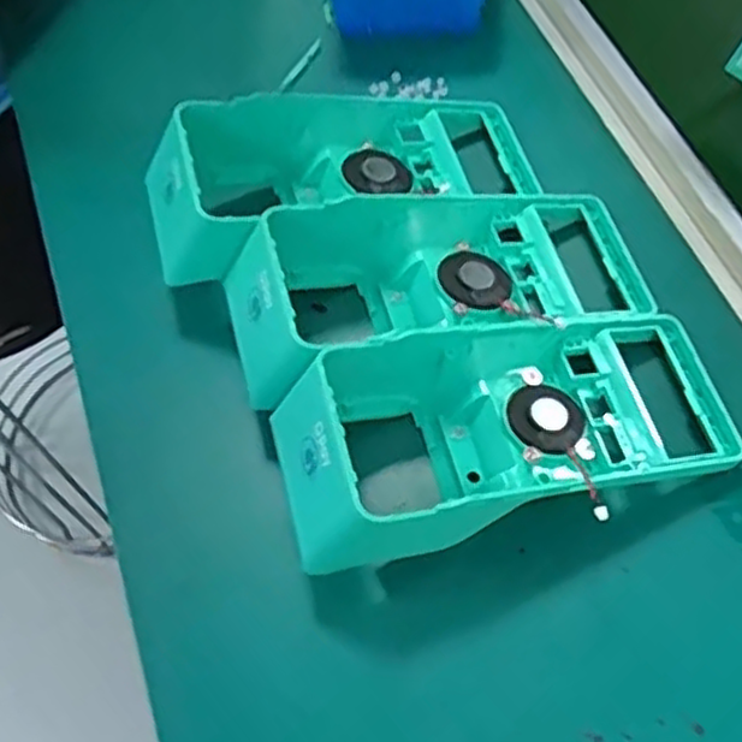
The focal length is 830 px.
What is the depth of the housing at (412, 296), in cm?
37.5
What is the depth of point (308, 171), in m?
0.384
